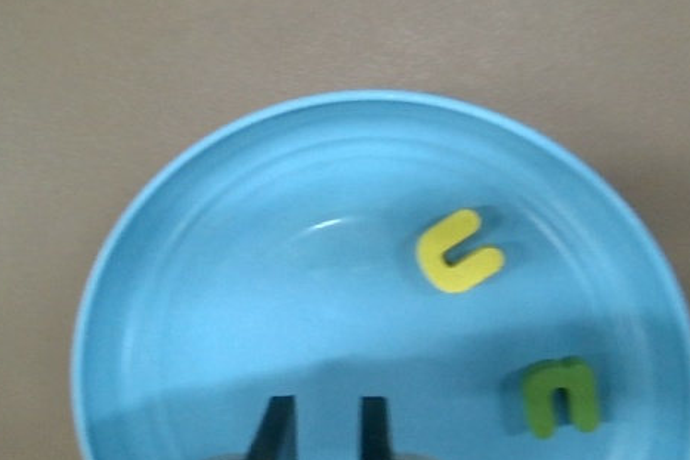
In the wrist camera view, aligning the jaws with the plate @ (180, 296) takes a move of 5.3cm left and 3.0cm up.
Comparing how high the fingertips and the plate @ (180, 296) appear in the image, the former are lower.
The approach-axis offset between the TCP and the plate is 3.8cm.
